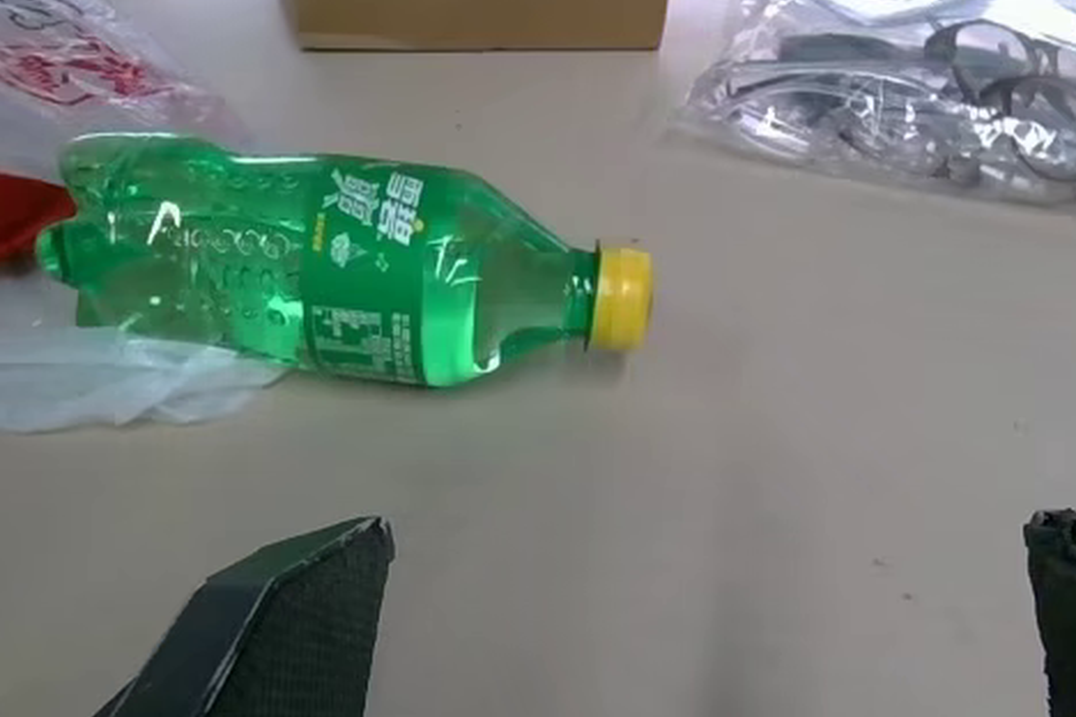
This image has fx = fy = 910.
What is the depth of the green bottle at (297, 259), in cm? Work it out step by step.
True size ≈ 15.4 cm
Edge pixels: (48, 228), (648, 303)
Apparent size = √((648 − 48)² + (303 − 228)²) = 605 px
Depth = focal length × true size ÷ apparent size = 910 × 15.4 ÷ 605 = 23.2 cm
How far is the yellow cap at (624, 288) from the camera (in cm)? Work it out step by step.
True size ≈ 2.9 cm
Edge pixels: (616, 350), (630, 248)
Apparent size = √((630 − 616)² + (350 − 248)²) = 103 px
Depth = focal length × true size ÷ apparent size = 910 × 2.9 ÷ 103 = 25.6 cm
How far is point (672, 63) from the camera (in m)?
0.511
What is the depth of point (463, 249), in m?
0.231
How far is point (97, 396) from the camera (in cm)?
23.2
